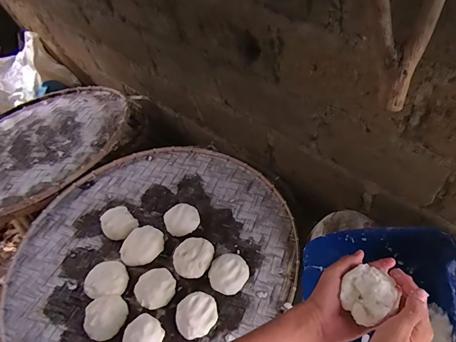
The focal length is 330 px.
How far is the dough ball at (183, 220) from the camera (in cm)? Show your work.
Endpoints: (163, 219), (200, 219)
Physical size ~ 10.5 cm
Apparent size = 200 - 163 = 37 px
Depth = focal length * physical size / apparent size = 330 * 10.5 / 37 = 93.6 cm
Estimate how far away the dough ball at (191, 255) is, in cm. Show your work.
Endpoints: (172, 256), (213, 256)
Physical size ~ 10.5 cm
Apparent size = 213 - 172 = 41 px
Depth = focal length * physical size / apparent size = 330 * 10.5 / 41 = 84.5 cm
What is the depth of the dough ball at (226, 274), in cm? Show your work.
Endpoints: (228, 253), (228, 295)
Physical size ~ 10.6 cm
Apparent size = 295 - 253 = 42 px
Depth = focal length * physical size / apparent size = 330 * 10.6 / 42 = 83.3 cm
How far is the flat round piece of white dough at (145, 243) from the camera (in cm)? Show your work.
Endpoints: (120, 248), (164, 248)
Physical size ~ 11.5 cm
Apparent size = 164 - 120 = 44 px
Depth = focal length * physical size / apparent size = 330 * 11.5 / 44 = 86.2 cm
